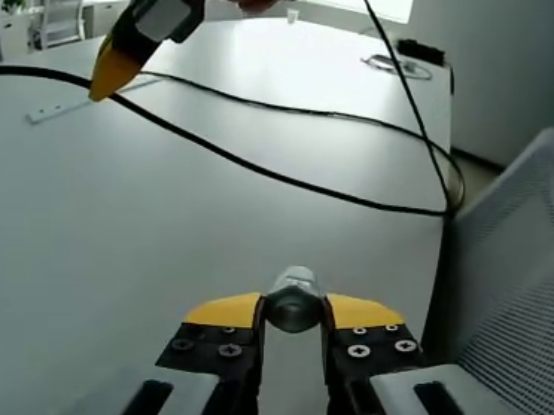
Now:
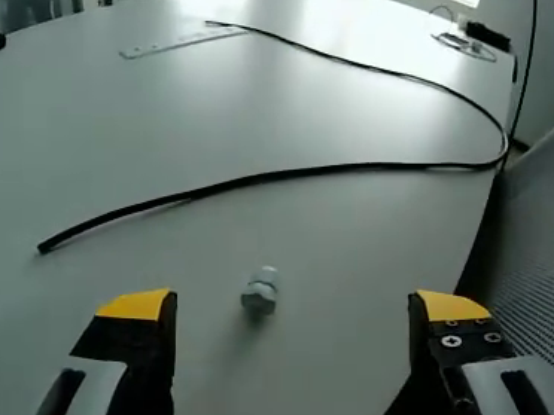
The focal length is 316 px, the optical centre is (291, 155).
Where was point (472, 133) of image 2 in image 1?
[412, 174]
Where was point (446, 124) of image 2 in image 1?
[383, 168]
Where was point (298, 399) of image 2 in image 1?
out of view
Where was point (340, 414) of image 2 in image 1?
out of view
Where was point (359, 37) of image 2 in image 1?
[283, 73]
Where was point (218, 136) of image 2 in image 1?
[119, 224]
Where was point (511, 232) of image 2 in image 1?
[470, 295]
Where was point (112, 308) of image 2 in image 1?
on the gripper
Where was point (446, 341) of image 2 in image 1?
on the gripper
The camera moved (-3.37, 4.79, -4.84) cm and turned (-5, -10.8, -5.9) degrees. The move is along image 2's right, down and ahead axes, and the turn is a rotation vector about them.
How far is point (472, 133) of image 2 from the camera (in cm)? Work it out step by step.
Match in image 1: (412, 174)
Lens distortion: too large to triangulate
Depth: about 43.8 cm
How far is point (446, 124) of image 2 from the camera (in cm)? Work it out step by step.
Match in image 1: (383, 168)
Lens distortion: too large to triangulate
Depth: about 44.6 cm
